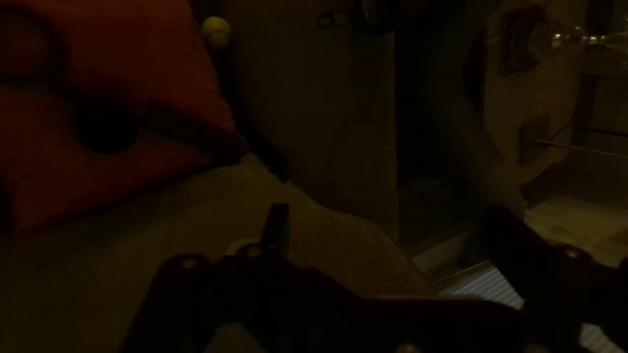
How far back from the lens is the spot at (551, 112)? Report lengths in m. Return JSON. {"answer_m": 1.285}
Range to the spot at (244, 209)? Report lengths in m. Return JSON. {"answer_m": 0.637}
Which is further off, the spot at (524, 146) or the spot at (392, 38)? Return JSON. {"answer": "spot at (524, 146)"}
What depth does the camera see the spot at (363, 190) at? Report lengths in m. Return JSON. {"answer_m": 0.772}
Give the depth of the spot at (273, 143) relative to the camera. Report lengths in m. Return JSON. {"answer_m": 0.753}
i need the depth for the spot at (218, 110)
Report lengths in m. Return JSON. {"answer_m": 0.700}
